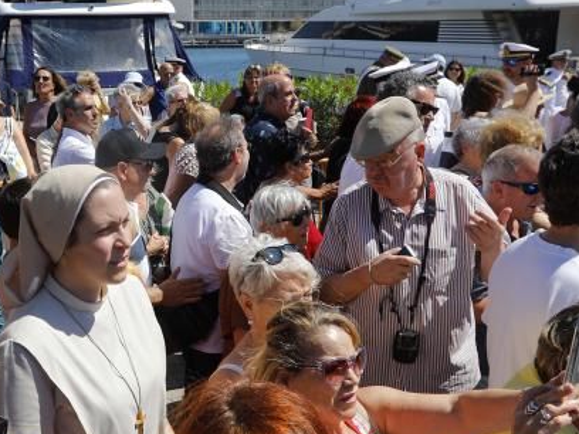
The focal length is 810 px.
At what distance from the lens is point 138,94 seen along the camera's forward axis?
878 centimetres

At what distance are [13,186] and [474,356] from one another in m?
2.19

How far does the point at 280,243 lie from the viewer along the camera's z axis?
2970 mm

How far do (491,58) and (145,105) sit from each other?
54.0 feet

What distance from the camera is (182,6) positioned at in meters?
79.7

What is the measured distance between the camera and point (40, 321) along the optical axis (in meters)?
2.04

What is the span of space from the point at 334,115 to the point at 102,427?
38.2 feet

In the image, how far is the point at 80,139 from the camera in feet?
19.2

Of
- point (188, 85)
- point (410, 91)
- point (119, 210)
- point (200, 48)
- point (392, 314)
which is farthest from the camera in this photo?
point (200, 48)

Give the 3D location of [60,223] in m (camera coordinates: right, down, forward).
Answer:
(-0.61, 0.01, 2.11)

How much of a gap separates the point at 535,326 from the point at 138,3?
11005 millimetres

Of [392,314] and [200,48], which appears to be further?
[200,48]

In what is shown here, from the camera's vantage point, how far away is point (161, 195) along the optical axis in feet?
16.5

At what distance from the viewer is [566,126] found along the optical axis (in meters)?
7.39

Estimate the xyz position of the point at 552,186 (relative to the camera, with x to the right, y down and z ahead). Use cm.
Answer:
(88, -9, 299)

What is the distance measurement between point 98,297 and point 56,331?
189mm

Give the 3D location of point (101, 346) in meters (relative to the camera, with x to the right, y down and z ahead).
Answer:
(-0.51, 0.35, 2.13)

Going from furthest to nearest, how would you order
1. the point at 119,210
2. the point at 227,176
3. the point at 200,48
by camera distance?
the point at 200,48 → the point at 227,176 → the point at 119,210

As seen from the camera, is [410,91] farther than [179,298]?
Yes

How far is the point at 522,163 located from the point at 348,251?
39.3 inches

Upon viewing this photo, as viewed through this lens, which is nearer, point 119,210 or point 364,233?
point 119,210

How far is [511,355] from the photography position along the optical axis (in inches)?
117

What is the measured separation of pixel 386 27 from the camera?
92.5ft
